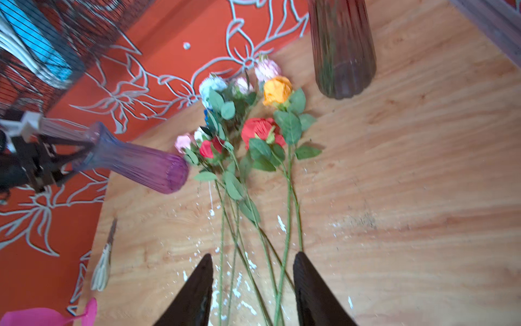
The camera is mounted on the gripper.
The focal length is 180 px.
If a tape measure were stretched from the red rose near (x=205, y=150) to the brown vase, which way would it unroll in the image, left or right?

right

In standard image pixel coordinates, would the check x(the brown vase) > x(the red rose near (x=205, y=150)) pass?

yes

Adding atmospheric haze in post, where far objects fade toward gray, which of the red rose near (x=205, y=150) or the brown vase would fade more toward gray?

the red rose

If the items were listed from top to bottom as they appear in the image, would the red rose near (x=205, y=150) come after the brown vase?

yes

